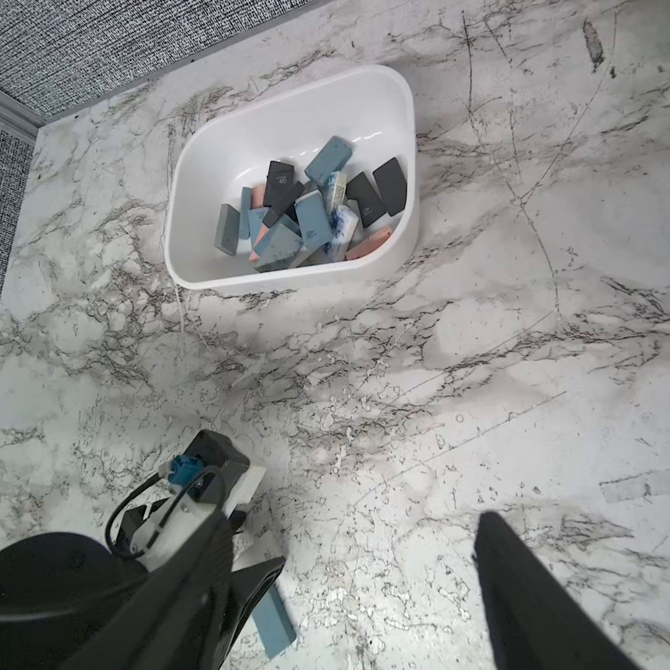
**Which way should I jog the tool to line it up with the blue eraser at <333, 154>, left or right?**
left

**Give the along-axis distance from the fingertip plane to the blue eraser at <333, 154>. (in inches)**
13.3

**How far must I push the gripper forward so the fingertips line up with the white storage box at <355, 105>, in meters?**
0.327

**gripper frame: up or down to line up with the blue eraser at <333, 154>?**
up

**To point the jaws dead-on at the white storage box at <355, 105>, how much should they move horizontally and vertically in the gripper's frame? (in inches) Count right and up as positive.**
[-0.1, 4.0]

